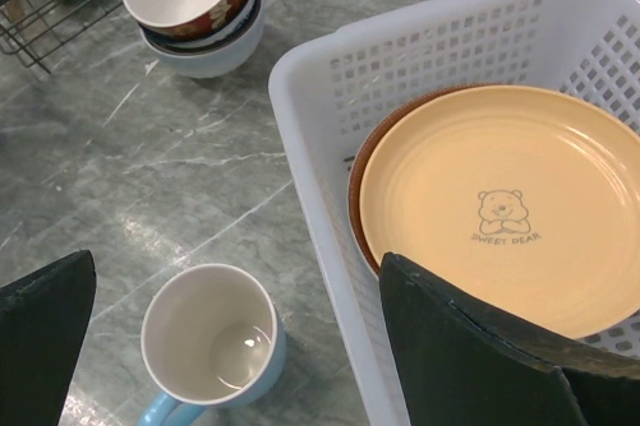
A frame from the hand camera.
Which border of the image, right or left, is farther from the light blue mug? right
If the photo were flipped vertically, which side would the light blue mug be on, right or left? left
